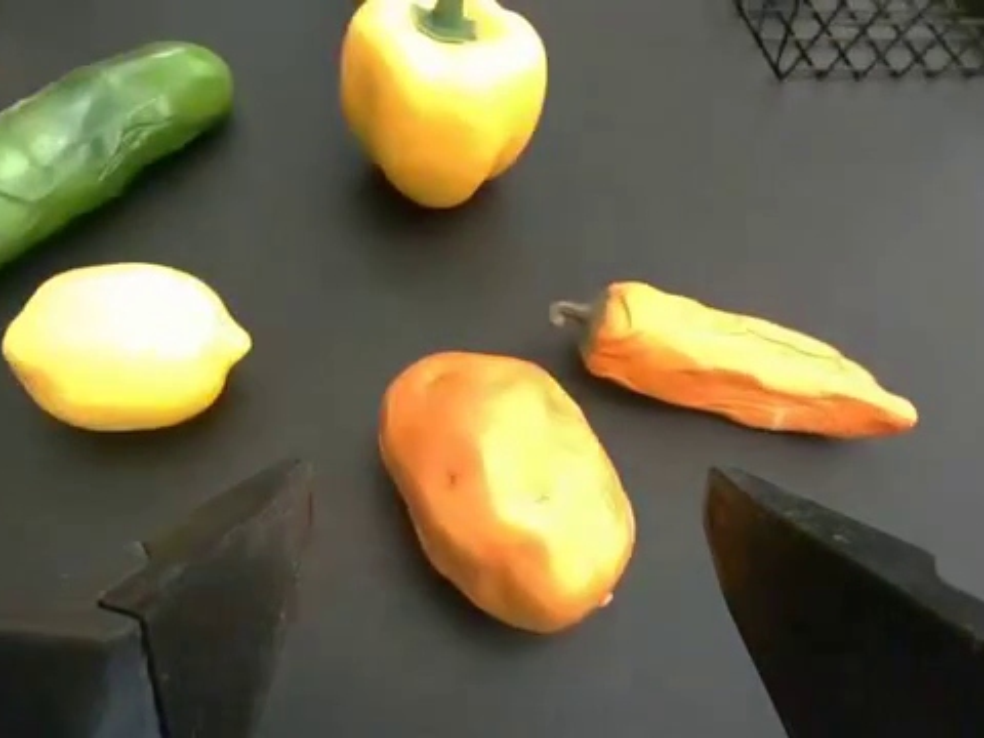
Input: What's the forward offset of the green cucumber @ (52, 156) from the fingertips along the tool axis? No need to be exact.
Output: Approx. 16 cm.
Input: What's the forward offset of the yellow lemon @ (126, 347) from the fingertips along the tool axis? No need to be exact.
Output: Approx. 9 cm.
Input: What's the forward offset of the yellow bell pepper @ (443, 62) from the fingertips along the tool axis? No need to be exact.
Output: Approx. 16 cm.
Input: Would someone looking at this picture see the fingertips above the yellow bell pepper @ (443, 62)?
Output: No.
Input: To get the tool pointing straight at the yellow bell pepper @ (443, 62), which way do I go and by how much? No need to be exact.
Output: Left by 2 cm, up by 8 cm.
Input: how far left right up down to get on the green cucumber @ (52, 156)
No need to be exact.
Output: Left by 16 cm, up by 4 cm.
